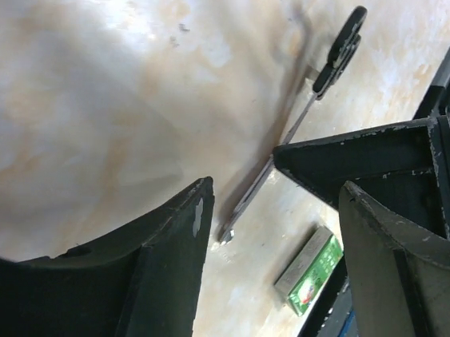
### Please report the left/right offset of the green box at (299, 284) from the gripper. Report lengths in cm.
Just about 1.8cm right.

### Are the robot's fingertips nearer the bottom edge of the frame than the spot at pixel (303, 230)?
No.

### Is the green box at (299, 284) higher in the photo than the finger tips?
No.

